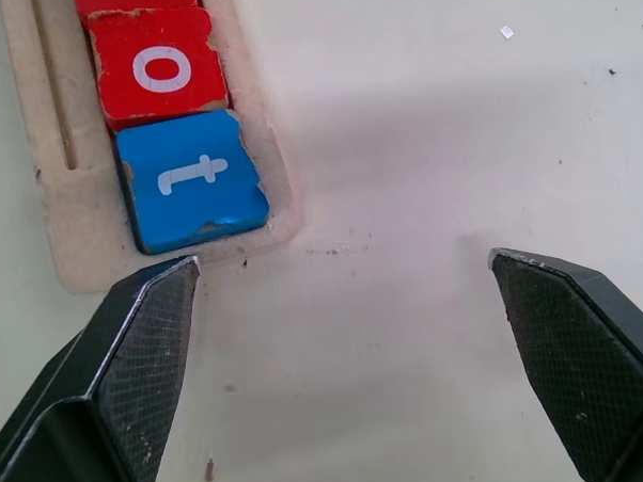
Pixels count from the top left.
### Distance of the surface at (638,224) from the lens?
[1] 0.07 m [2] 0.13 m
2

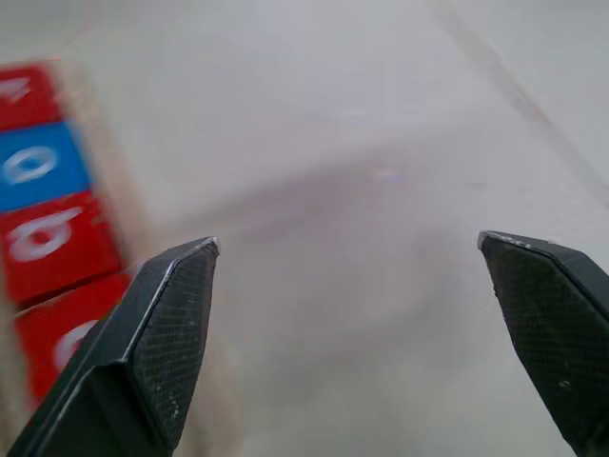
### Distance of the surface at (133,138) from the lens?
[1] 0.65 m [2] 0.06 m [3] 0.30 m [4] 0.14 m
4

